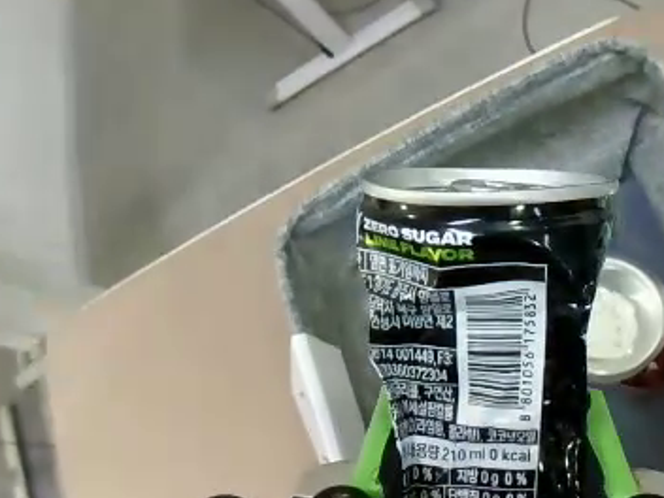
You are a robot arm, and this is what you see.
What distance separates the spot at pixel (500, 123) from the camera? No need to be exact. Write numbers in words.
Answer: thirty-four centimetres
What distance separates the spot at pixel (438, 349) from the camera? No need to be exact. Write numbers in words.
Answer: twelve centimetres
What distance separates the spot at pixel (89, 315) from the camera? No need to be exact. Write numbers in words.
Answer: fifty-nine centimetres
What distance separates the spot at pixel (12, 429) from the camera? No need to be exact. Write numbers in words.
Answer: one hundred ninety-one centimetres
